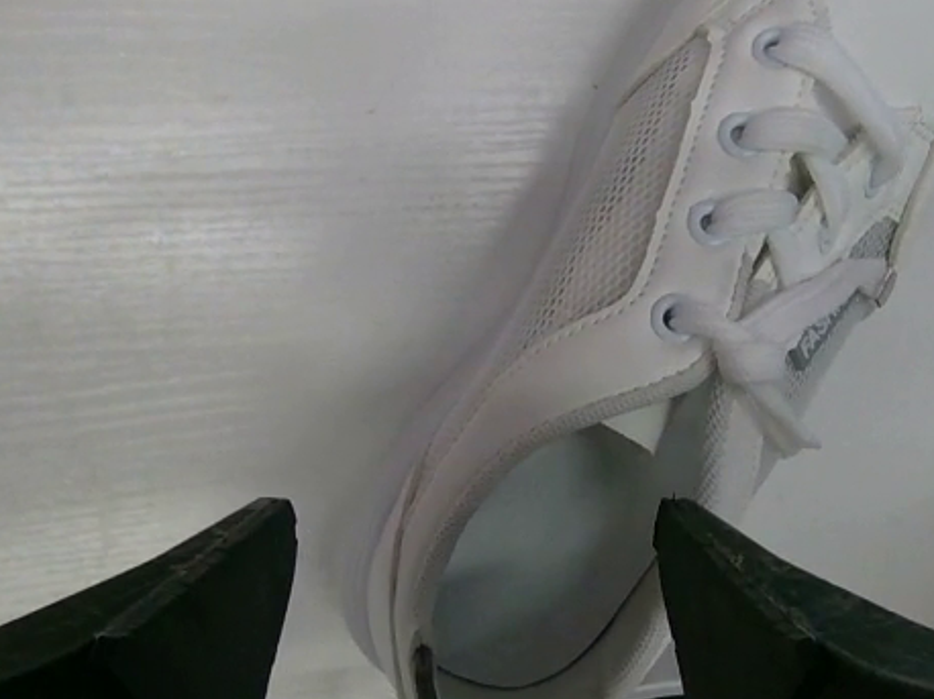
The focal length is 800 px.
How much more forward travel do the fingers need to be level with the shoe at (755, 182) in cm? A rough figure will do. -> 6
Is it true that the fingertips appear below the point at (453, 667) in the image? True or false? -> False
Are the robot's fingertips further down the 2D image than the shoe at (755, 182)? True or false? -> True
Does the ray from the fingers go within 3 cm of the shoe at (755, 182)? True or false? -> False
